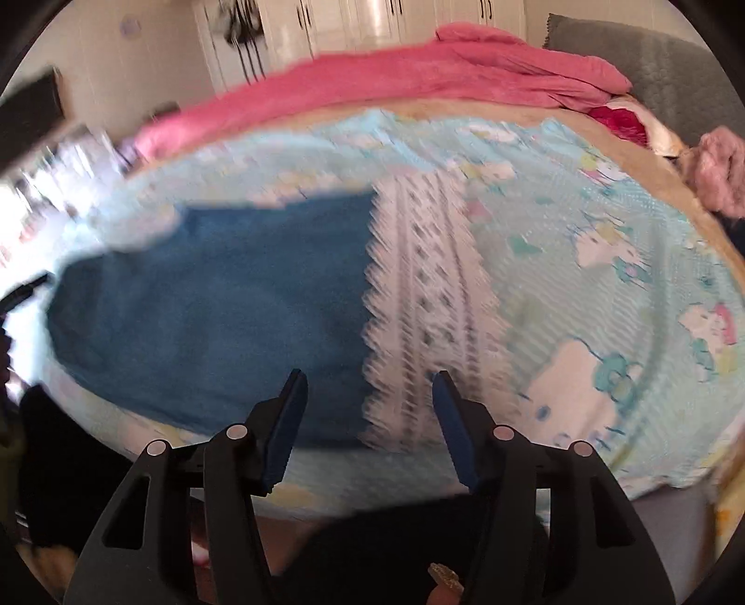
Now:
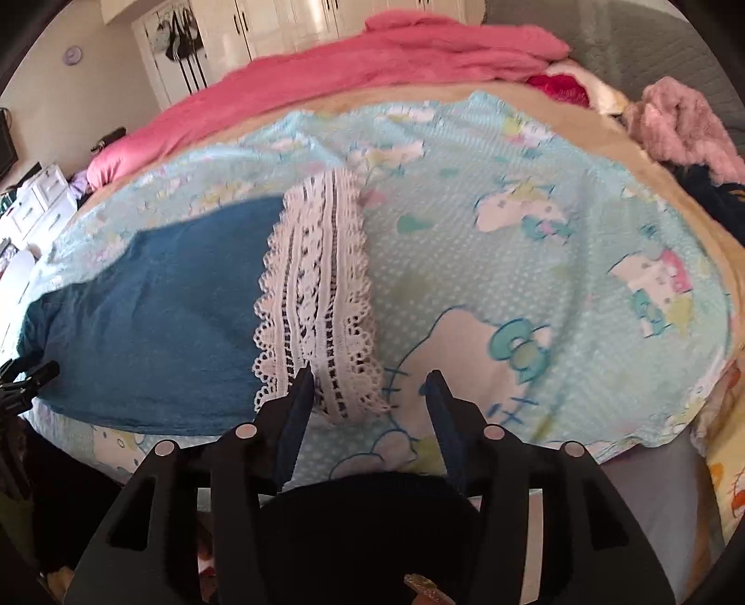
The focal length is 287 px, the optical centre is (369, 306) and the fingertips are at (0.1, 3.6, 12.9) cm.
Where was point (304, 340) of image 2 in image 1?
[431, 349]
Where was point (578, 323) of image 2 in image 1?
[659, 363]
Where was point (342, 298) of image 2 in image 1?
[476, 310]
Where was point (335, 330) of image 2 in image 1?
[475, 344]
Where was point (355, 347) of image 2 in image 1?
[495, 364]
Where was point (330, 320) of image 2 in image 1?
[468, 332]
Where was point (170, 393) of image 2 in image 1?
[242, 389]
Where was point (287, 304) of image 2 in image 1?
[406, 304]
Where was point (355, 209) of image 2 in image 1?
[466, 221]
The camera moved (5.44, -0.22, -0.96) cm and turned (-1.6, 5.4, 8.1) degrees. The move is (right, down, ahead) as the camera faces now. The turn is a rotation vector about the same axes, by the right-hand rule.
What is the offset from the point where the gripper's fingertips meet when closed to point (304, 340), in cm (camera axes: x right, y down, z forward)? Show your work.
In image 1: (431, 349)
Lens distortion: small
With the camera's turn undone = (431, 349) rotated by (1.6, -5.4, -8.1) degrees = (408, 333)
Parallax in x = 408 - 304 = 104 px
Pixels from centre = 408 - 369 = 39 px
Depth = (focal length * move right - pixels from centre * move ahead) / parallax = (287 * 5.44 - 39 * (-0.96)) / 104 = (1561.28 - (-37.44)) / 104 = 1598.72 / 104 = 15.4 cm
Right of the camera = (x - centre x) * depth / focal length = (304 - 369) * 15.4 / 287 = -3.5 cm
Down from the camera = (y - centre y) * depth / focal length = (340 - 306) * 15.4 / 287 = 1.8 cm
From the fingertips = (right, down, depth) - fingertips = (-3.5, 1.8, 15.4) - (0.1, 3.6, 12.9) = (-3.6, -1.8, 2.5) cm
Between the fingers? no
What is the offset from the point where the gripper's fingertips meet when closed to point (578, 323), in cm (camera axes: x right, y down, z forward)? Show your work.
In image 1: (659, 363)
Lens distortion: too large to triangulate
Depth ~ 13.5 cm
Right of the camera ~ 12.2 cm
Down from the camera ~ 1.0 cm
From the fingertips = (right, down, depth) - fingertips = (12.2, 1.0, 13.5) - (0.1, 3.6, 12.9) = (12.1, -2.6, 0.6) cm
Between the fingers? no
